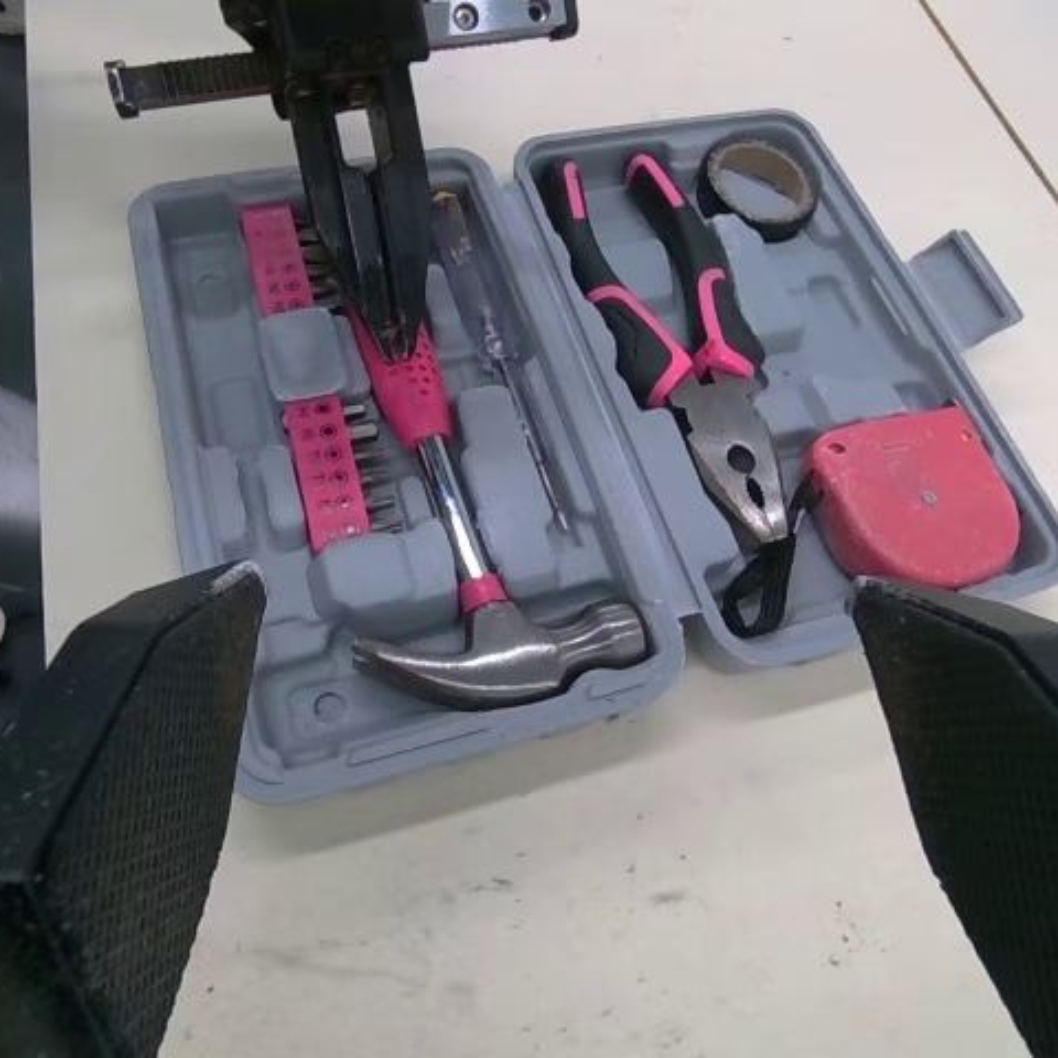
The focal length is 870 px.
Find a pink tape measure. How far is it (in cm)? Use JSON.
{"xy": [915, 497], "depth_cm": 25.0}
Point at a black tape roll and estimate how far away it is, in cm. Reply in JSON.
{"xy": [761, 181], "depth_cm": 32.0}
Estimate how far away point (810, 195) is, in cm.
30.9
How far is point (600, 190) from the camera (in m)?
0.313
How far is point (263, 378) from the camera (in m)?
0.263
